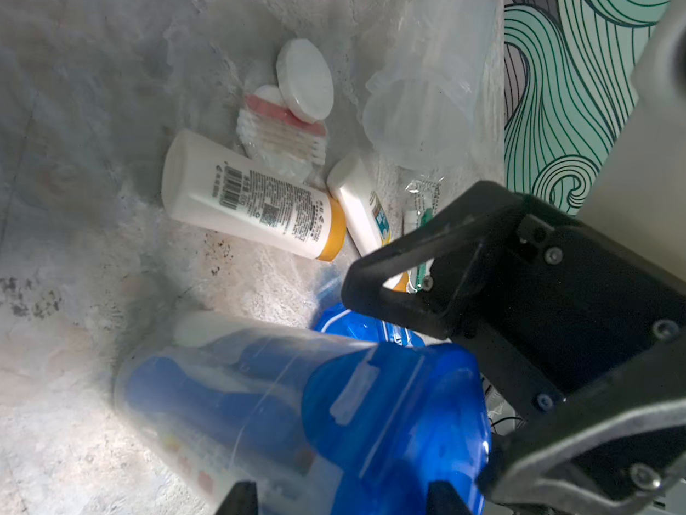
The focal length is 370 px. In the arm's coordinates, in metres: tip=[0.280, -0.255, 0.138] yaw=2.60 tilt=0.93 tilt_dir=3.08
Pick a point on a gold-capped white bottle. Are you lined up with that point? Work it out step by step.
Gold-capped white bottle: at (246, 200)
Going straight down, the gripper lands at: (338, 494)
Offset right in the picture ~ 0.047 m (measured in the arm's xy plane; from this camera angle, the point appears left of the landing spot)
Offset up in the picture ~ 0.082 m
Picture right, in the arm's axes = (cos(yaw), sin(yaw)) = (cos(2.60), sin(2.60)) = (-0.857, 0.516)
Picture up, in the arm's axes = (-sin(yaw), cos(yaw)) = (-0.516, -0.857)
Move = offset right * picture right + offset up * picture up = 0.047 * (-0.857, 0.516) + 0.082 * (-0.516, -0.857) = (-0.083, -0.046) m
New position = tip + move = (0.280, -0.255) + (-0.083, -0.046) = (0.197, -0.301) m
Length of the move = sqrt((-0.083)**2 + (-0.046)**2) = 0.095 m
Lined up (within 0.02 m)? 0.095 >= 0.02, so no
